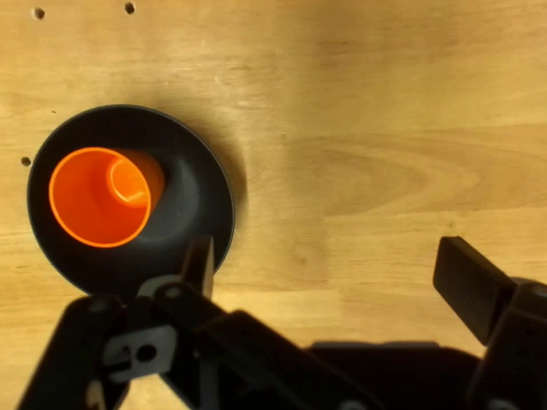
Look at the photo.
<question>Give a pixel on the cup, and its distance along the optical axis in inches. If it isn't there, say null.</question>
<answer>(96, 199), 14.6 inches</answer>
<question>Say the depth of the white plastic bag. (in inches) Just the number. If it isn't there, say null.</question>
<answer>null</answer>
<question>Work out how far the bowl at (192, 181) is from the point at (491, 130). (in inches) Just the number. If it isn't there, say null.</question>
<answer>10.9</answer>
